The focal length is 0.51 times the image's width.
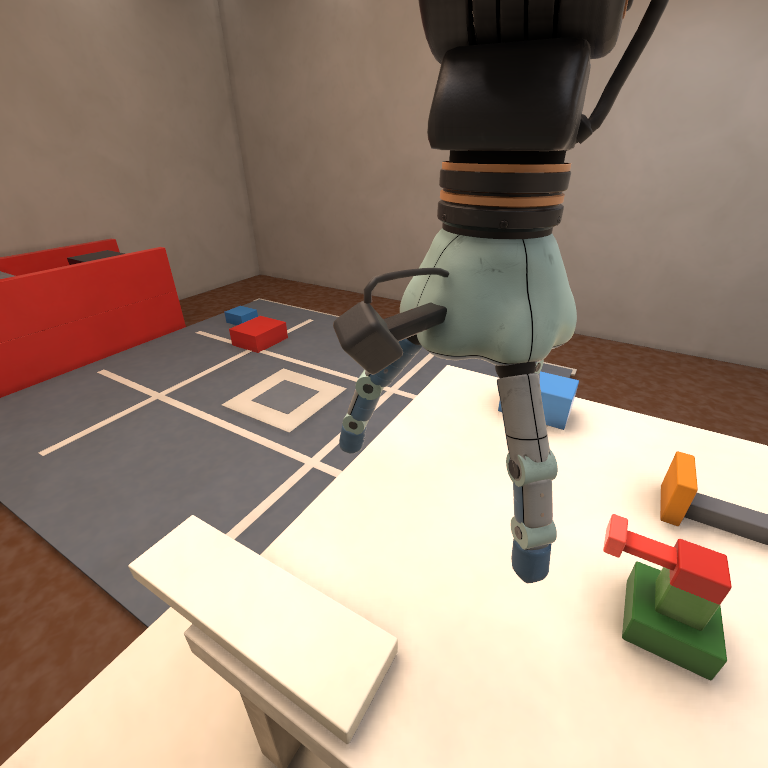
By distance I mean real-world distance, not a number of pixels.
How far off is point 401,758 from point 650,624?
239 mm

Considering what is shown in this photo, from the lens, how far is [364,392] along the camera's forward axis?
0.268m

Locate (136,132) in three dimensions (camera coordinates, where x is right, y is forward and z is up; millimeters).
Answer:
(-1716, 2839, 1744)

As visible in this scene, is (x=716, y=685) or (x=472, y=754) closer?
(x=472, y=754)

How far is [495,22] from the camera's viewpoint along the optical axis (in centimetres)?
15.3

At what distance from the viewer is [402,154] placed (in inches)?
113.43

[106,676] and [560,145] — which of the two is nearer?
[560,145]

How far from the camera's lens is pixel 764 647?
37.7 centimetres

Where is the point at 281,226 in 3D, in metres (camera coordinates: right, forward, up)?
(-0.930, 3.715, 1.429)

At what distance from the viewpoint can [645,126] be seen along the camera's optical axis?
2.169 metres

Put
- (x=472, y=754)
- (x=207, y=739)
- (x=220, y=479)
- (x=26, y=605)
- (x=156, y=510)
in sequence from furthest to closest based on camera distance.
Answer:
(x=220, y=479), (x=156, y=510), (x=26, y=605), (x=207, y=739), (x=472, y=754)

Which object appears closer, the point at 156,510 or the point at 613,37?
the point at 613,37

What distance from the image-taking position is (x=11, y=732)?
2.973ft

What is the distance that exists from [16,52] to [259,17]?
62.14 inches

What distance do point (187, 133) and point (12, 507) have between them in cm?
291.2

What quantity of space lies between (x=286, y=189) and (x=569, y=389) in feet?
11.473

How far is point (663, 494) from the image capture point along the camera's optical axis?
1.722 ft

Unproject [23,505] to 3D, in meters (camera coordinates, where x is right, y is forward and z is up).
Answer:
(-1.280, 1.455, -0.432)

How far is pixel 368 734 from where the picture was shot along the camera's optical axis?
1.058 ft

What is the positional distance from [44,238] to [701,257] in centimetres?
390.0

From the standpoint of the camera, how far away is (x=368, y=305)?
16.3 cm

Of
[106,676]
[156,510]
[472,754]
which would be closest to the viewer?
[472,754]

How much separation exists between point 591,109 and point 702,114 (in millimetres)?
521
